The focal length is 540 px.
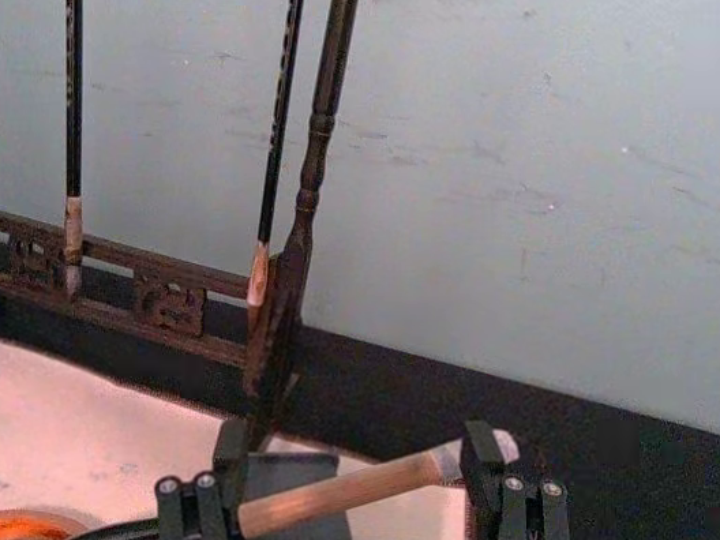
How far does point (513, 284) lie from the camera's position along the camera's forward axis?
1.483ft

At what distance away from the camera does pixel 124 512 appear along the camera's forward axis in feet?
0.90

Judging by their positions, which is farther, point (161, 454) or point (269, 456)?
point (161, 454)

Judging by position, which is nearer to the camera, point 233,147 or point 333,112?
point 333,112

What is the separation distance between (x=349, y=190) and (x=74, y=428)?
26.9cm

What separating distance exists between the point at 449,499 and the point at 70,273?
0.881 feet

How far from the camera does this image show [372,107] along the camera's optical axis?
425mm

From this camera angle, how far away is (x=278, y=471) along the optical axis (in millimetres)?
260

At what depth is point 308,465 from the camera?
26.5 centimetres

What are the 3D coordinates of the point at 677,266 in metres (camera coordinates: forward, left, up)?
(0.422, -0.243, 0.003)

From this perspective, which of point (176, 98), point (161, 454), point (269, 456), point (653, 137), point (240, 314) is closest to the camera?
point (269, 456)

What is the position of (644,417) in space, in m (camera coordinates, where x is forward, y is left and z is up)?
(0.449, -0.232, -0.121)

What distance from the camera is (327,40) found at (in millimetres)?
257

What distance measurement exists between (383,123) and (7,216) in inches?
10.86

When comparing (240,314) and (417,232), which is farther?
(240,314)

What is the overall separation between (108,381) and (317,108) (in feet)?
0.78

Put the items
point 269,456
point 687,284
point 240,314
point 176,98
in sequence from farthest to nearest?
point 240,314, point 176,98, point 687,284, point 269,456

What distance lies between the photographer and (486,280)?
0.46 meters

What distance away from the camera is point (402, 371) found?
1.486ft

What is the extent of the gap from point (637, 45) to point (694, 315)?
0.21 meters

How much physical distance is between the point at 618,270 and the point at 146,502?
37.2cm

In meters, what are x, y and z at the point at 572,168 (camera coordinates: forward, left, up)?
(0.412, -0.159, 0.077)

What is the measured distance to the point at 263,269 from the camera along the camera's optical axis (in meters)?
0.29
